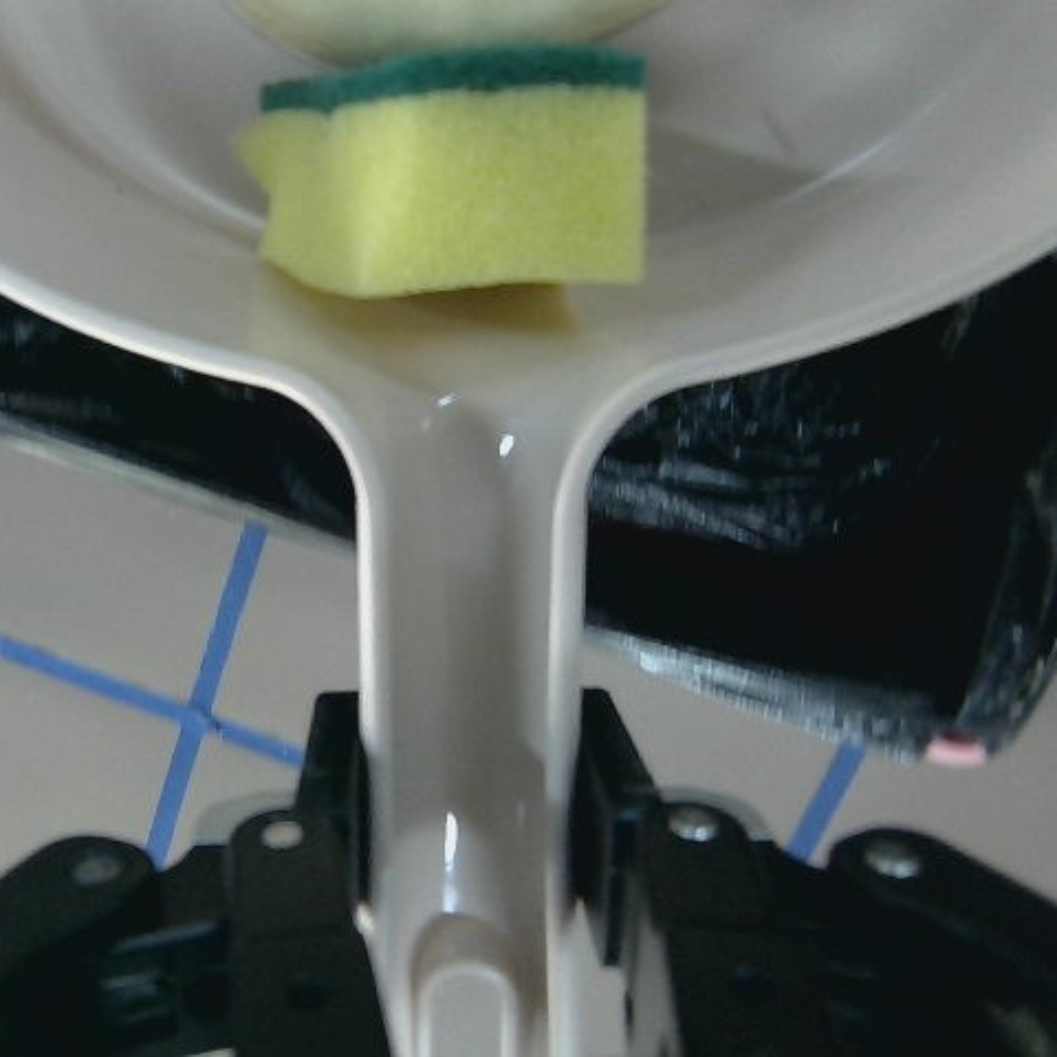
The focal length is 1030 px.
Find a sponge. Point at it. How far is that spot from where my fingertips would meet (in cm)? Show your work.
Where the fingertips would meet: at (464, 775), depth ~ 15.9 cm
Sponge: at (476, 166), depth ~ 16.4 cm
Ahead = object depth - fingertip depth = 16.4 - 15.9 = 0.5 cm
Right of the fingertips ~ 0.2 cm
Down from the fingertips ~ -9.6 cm
Straight-line distance = sqrt(ahead**2 + right**2 + down**2) = sqrt(0.5**2 + 0.2**2 + (-9.6)**2) = 9.6 cm
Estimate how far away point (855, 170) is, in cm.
17.9
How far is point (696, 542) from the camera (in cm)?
24.9
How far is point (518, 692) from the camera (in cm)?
15.0
